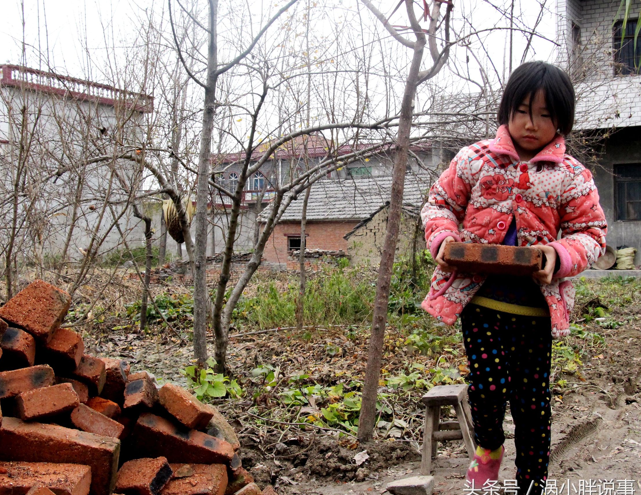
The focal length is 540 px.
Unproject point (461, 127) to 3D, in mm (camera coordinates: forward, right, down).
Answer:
(6707, 1726, -1472)

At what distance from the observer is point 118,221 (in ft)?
16.7

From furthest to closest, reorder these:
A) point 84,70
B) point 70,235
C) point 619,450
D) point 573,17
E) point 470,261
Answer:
point 573,17
point 84,70
point 70,235
point 619,450
point 470,261

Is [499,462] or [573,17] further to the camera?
[573,17]

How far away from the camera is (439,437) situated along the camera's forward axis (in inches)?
114

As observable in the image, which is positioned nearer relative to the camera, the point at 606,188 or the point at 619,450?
the point at 619,450

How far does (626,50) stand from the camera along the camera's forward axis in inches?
580

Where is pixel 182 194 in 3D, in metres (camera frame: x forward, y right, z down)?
(6.14, -1.55, -0.60)

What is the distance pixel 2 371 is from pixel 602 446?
3232mm

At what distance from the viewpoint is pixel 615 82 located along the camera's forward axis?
1367 centimetres

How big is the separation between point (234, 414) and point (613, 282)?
9.97 metres

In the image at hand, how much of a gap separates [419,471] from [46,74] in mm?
4820

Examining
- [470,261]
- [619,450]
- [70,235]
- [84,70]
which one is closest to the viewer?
[470,261]

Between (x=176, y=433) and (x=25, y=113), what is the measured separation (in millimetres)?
2973

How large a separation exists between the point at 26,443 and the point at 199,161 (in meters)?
3.20

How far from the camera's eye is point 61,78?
5189 mm

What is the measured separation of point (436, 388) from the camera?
3128 mm

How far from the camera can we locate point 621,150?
14939mm

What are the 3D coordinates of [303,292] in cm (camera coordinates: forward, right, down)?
(823, -26, 68)

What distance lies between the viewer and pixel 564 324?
189 cm

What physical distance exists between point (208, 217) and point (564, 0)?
1097 cm

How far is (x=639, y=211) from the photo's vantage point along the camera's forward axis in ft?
48.9

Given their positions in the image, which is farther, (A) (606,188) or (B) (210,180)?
(A) (606,188)
